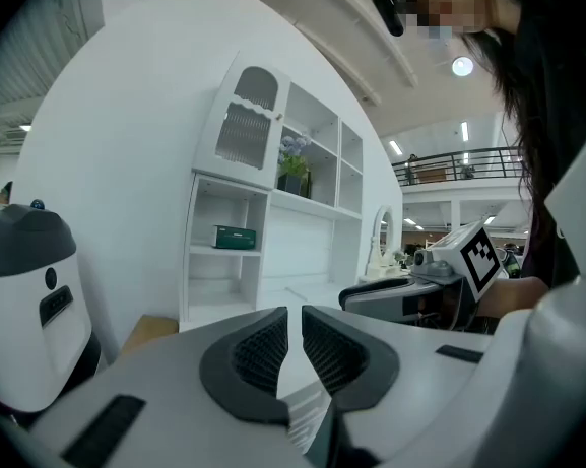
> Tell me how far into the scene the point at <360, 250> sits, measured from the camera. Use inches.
39.9 in
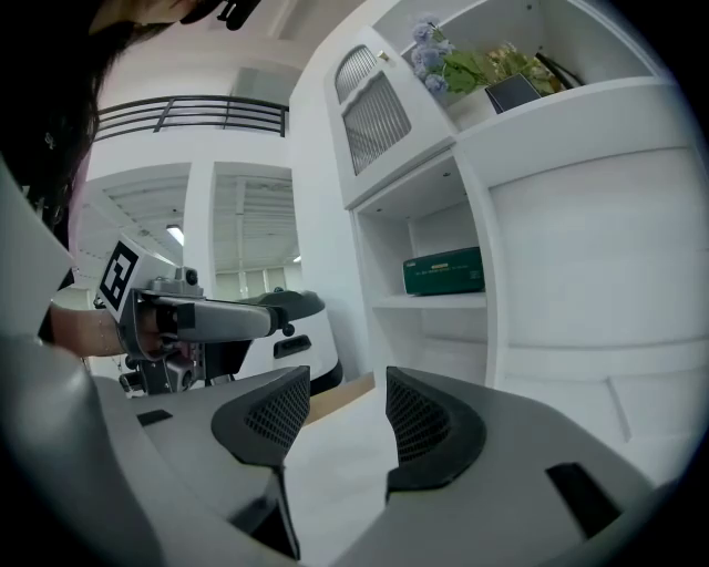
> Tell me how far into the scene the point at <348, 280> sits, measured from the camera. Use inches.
36.5 in
